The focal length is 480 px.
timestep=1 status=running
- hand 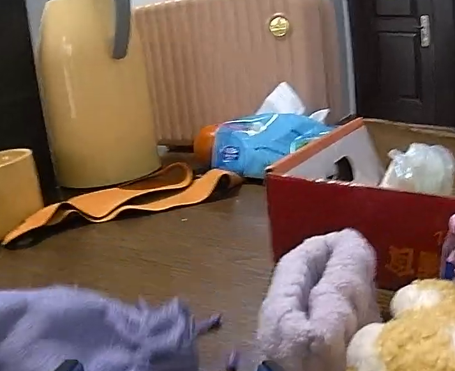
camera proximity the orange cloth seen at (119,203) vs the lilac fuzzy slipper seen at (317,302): The lilac fuzzy slipper.
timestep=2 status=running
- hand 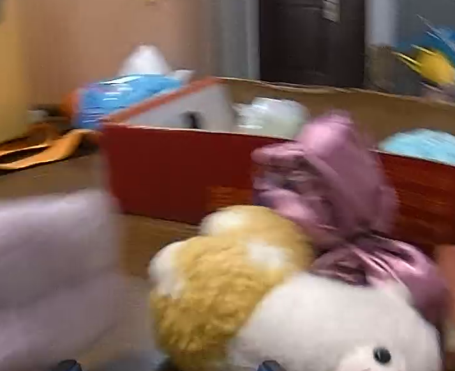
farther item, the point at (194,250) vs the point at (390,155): The point at (390,155).
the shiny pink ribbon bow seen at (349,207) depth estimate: 7.9 inches.
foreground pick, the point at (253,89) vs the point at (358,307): The point at (358,307).
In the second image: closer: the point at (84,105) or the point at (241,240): The point at (241,240).
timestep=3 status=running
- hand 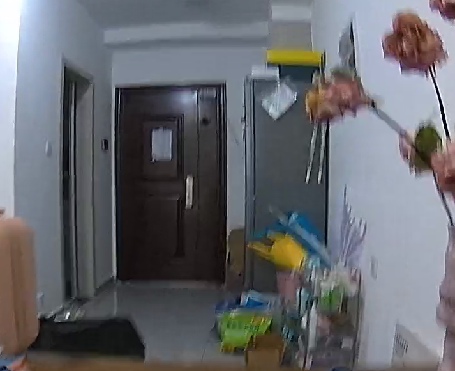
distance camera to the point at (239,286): 174.7 inches.
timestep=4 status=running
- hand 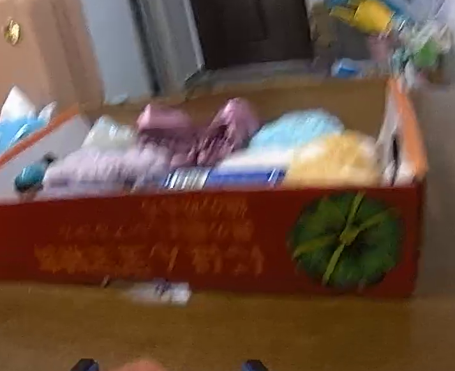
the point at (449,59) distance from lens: 74.4 inches.
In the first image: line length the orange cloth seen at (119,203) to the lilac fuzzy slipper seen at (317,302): 12.9 inches.
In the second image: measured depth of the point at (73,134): 20.7 inches.
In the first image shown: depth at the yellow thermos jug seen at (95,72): 21.5 inches.
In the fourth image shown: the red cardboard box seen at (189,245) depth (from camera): 10.3 inches.
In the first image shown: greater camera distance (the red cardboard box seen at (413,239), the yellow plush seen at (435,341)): The red cardboard box.
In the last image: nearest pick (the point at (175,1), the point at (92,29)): The point at (92,29).
